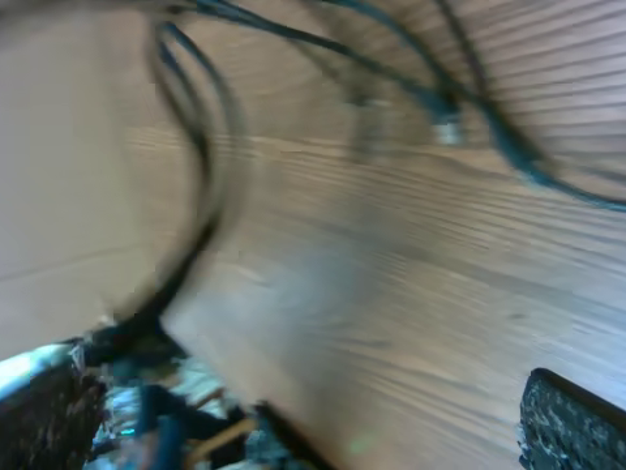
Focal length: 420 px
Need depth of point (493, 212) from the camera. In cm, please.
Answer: 25.1 cm.
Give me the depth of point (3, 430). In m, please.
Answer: 0.066 m.
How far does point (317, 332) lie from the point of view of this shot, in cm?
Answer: 43.7 cm.
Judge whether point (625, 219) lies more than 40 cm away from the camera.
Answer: Nope.
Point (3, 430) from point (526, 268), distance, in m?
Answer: 0.247 m.
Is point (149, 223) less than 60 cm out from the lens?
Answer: Nope.
